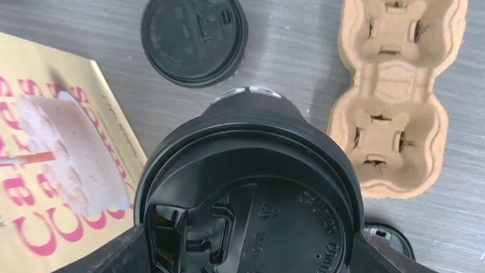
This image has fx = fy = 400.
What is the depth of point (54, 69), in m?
0.361
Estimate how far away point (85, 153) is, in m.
0.348
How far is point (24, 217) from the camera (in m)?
0.252
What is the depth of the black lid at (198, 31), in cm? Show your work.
Real size ~ 8.7 cm
Edges: (142, 31), (247, 31)
Size in the image = 247 - 142 = 105 px
Distance = focal length * real size / size in the image = 400 * 8.7 / 105 = 33.1 cm
